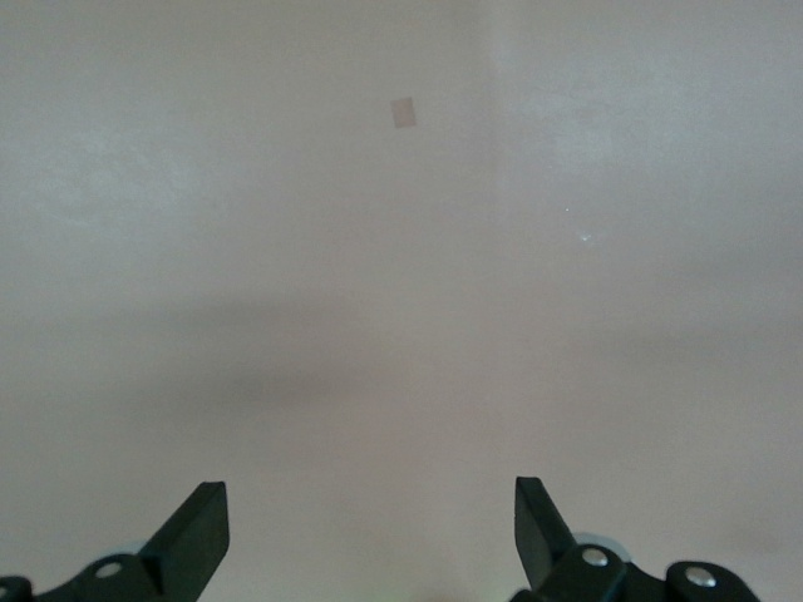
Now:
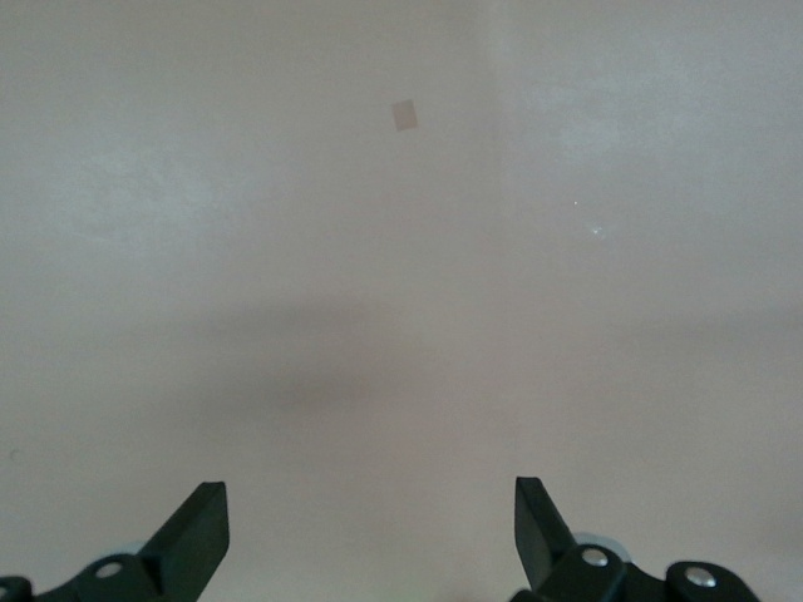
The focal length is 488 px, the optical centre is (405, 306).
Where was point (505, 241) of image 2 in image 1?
[496, 244]
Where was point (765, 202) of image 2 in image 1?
[745, 219]
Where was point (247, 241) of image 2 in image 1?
[235, 231]
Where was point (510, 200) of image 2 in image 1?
[503, 203]
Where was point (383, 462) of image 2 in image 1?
[364, 461]
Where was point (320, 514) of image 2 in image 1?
[297, 513]
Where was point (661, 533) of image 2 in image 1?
[633, 534]
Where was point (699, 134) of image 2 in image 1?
[687, 150]
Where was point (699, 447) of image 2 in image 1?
[672, 451]
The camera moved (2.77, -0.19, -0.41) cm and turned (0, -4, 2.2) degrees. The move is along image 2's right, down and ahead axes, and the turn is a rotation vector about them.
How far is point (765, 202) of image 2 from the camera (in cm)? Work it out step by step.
Match in image 1: (745, 219)
Lens distortion: small
Corrected for the turn = (745, 219) rotated by (0, 4, -2.2) degrees = (794, 200)
Parallax in x = 794 − 765 = 29 px
Pixels from centre = 794 − 405 = 389 px
Depth = (focal length × move right − pixels from centre × move ahead) ÷ parallax = (488 × 2.77 − 389 × (-0.41)) ÷ 29 = (1351.76 − (-159.49)) ÷ 29 = 1511.25 ÷ 29 = 52.1 cm
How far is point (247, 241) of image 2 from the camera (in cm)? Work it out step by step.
Match in image 1: (235, 231)
Lens distortion: small
Corrected for the turn = (235, 231) rotated by (0, 4, -2.2) degrees = (270, 238)
Parallax in x = 270 − 247 = 23 px
Pixels from centre = 270 − 405 = -135 px
Depth = (focal length × move right − pixels from centre × move ahead) ÷ parallax = (488 × 2.77 − (-135) × (-0.41)) ÷ 23 = (1351.76 − 55.35) ÷ 23 = 1296.41 ÷ 23 = 56.4 cm
